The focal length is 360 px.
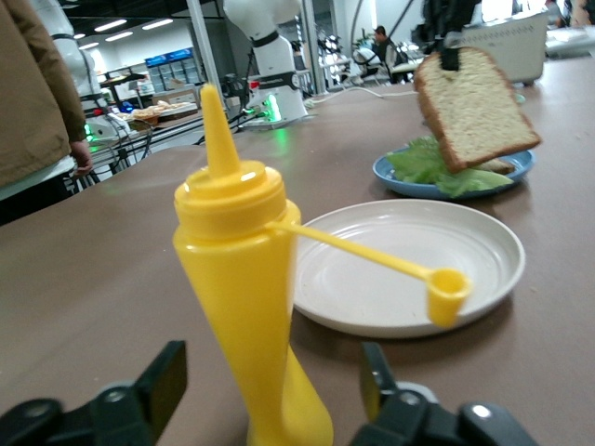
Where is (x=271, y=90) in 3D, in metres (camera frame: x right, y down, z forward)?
(-0.085, -0.410, 1.098)

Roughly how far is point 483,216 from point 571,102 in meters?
0.635

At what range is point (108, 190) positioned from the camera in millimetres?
779

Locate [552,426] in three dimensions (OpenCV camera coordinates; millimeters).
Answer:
(123, 98, 173)

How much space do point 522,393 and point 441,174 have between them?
27.6cm

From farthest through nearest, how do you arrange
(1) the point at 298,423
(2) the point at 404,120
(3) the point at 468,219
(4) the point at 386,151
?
(2) the point at 404,120 > (4) the point at 386,151 > (3) the point at 468,219 > (1) the point at 298,423

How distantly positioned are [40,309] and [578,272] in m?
0.486

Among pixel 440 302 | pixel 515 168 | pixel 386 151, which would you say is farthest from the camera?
pixel 386 151

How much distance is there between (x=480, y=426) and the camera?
9.5cm

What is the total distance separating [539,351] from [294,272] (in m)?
0.178

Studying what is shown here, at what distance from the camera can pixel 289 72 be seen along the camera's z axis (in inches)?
42.69

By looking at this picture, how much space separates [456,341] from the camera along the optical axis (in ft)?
0.753

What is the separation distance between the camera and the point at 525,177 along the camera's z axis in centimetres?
44.8

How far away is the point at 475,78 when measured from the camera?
42.0cm

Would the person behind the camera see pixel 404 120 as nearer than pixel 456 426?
No

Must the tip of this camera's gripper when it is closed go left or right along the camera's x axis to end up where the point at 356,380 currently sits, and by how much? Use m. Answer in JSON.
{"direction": "right", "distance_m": 0.045}

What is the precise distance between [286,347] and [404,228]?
249 mm

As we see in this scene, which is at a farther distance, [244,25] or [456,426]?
[244,25]

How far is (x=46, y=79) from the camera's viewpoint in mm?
882

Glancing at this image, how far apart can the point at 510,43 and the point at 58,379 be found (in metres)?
1.196

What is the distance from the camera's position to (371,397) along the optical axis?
124mm

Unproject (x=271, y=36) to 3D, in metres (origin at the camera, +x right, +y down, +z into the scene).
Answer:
(-0.081, -0.544, 1.035)

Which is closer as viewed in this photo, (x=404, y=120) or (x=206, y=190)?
(x=206, y=190)

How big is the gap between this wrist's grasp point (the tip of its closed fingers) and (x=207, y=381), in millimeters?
99

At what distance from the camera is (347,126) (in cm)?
92.3

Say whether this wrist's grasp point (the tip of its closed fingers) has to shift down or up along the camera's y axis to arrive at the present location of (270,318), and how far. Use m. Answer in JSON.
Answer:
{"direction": "up", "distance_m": 0.027}

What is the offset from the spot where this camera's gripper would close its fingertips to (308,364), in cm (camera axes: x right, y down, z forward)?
(1.6, 3.2, 7.1)
